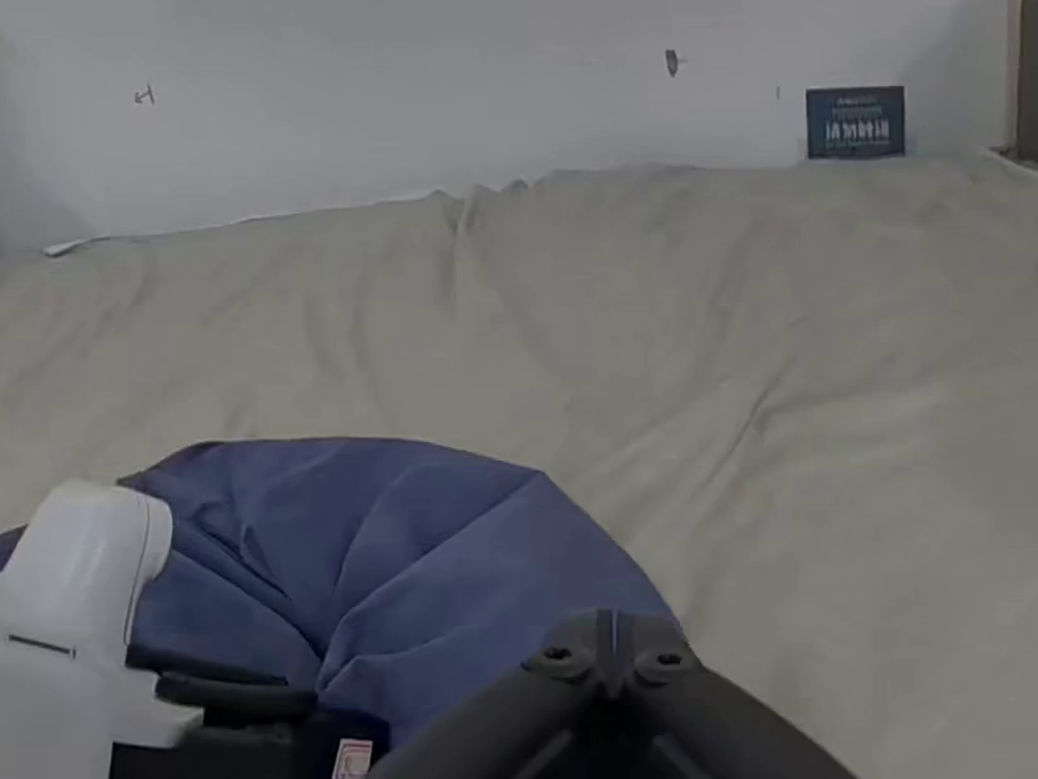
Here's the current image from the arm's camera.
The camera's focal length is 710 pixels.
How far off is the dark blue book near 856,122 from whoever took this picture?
1.137m

